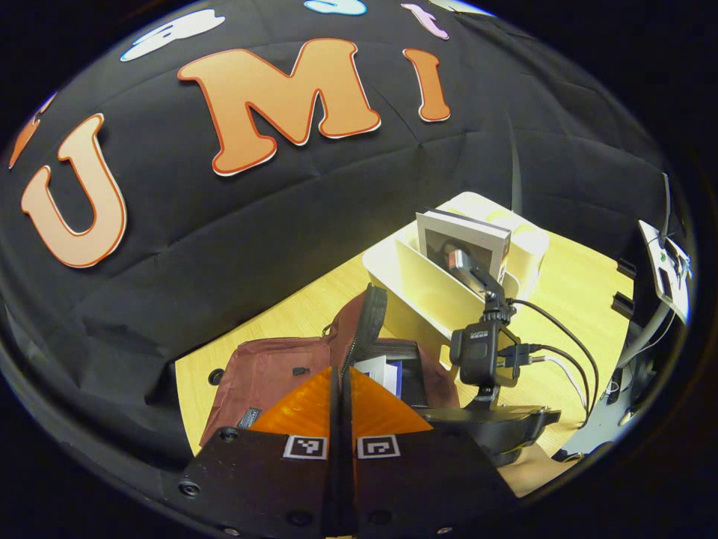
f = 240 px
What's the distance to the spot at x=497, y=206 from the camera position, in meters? It's 0.479 meters away.
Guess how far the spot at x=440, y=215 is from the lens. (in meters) 0.369 meters.
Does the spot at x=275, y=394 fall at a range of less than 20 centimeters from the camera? Nope
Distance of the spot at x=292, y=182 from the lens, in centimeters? Roughly 43.4 centimeters.
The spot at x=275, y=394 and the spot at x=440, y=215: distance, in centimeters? ~43.4 centimeters
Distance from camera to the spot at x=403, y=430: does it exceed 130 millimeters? Nope
